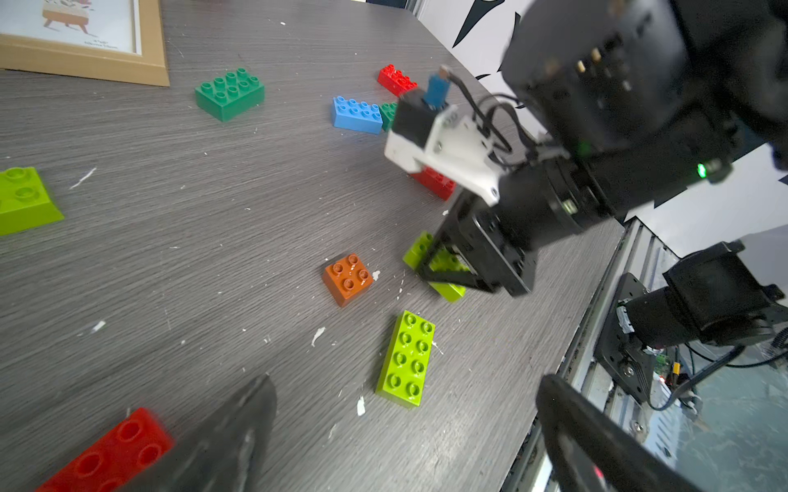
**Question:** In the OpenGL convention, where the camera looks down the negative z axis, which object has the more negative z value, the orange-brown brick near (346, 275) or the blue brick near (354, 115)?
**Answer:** The blue brick.

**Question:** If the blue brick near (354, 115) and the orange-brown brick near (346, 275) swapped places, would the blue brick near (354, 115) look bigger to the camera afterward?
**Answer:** Yes.

